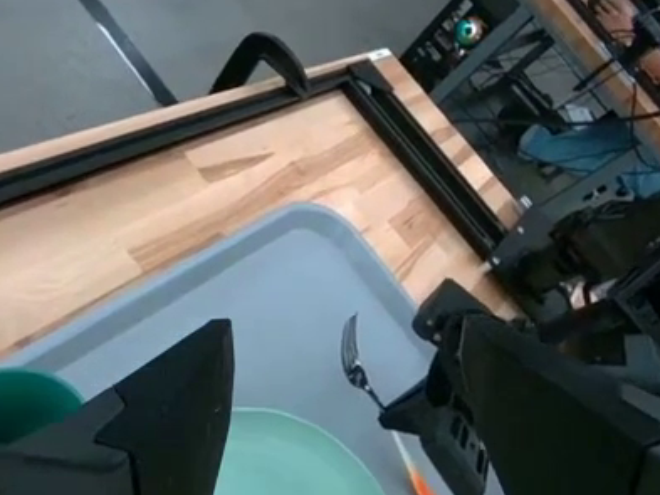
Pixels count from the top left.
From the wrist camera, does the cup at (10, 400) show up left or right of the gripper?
Left
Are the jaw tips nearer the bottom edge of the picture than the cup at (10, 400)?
No
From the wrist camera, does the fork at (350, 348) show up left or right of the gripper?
Right
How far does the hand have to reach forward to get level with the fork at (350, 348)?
36.6 cm
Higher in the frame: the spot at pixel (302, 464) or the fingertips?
The fingertips
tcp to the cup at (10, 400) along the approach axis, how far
13.7 cm
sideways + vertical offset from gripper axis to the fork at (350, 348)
Right 4.0 cm, down 21.6 cm
